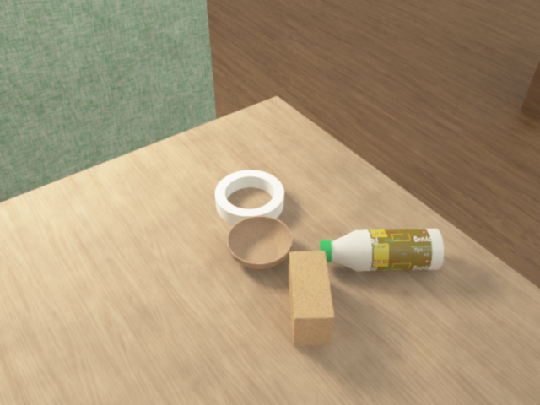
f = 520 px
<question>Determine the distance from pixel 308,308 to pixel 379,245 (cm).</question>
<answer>14.2</answer>
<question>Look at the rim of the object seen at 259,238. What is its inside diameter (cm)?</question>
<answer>8.7</answer>
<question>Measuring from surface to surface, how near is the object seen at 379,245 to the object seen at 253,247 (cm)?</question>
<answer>3.8</answer>
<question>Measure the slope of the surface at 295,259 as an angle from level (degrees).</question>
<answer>1</answer>
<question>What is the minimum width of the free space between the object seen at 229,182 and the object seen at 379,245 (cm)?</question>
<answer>9.5</answer>
